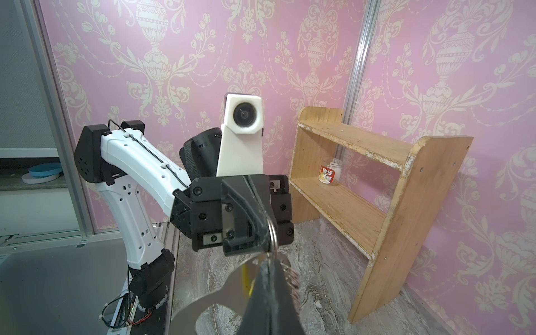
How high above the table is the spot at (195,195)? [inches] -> 17.3 inches
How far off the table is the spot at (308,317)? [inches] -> 0.0 inches
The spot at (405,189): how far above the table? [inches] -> 15.1 inches
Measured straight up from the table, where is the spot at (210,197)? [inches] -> 17.2 inches
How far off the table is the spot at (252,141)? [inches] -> 18.9 inches
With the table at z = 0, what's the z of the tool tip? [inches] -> 17.8 inches
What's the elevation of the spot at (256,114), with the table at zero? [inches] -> 20.0 inches
